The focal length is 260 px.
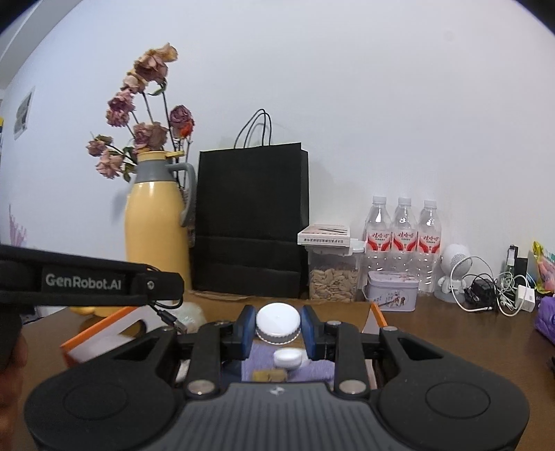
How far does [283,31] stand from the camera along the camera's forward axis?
53.3 cm

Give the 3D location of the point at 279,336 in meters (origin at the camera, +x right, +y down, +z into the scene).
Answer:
(0.001, 0.043, 0.123)

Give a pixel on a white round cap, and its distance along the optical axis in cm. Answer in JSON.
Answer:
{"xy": [278, 323], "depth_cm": 12.9}

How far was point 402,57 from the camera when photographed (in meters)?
0.474

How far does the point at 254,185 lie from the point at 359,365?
0.500 meters

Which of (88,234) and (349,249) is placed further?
(88,234)

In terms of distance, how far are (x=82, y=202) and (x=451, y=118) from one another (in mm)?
1307

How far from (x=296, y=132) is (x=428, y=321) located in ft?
1.698

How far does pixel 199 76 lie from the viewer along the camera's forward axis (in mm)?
618

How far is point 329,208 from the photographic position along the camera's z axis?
604 mm

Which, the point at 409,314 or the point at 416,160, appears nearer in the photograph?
the point at 409,314

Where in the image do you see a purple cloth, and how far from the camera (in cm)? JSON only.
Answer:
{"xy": [258, 357], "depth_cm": 26.8}

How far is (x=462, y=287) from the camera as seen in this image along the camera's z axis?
0.500 meters

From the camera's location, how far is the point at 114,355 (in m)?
0.065

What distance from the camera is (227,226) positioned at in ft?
1.846

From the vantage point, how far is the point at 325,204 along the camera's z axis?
604 mm

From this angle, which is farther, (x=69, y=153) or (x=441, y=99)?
(x=69, y=153)

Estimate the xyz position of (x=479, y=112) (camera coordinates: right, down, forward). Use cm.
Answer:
(52.7, -36.1, 44.6)

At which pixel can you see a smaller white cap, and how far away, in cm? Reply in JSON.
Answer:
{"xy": [288, 357], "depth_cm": 24.5}

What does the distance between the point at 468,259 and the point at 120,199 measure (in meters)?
1.045
